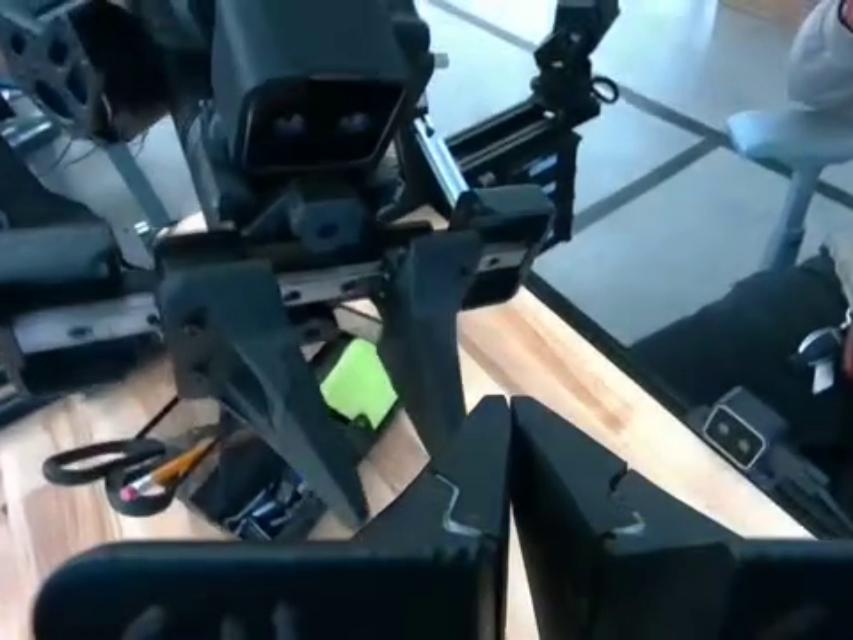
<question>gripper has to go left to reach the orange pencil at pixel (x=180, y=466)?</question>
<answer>yes</answer>
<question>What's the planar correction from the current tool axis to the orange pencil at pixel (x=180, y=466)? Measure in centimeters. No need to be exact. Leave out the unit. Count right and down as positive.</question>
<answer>[-19, 15]</answer>
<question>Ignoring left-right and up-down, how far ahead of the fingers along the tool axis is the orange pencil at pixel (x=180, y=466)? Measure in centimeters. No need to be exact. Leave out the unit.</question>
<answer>22</answer>
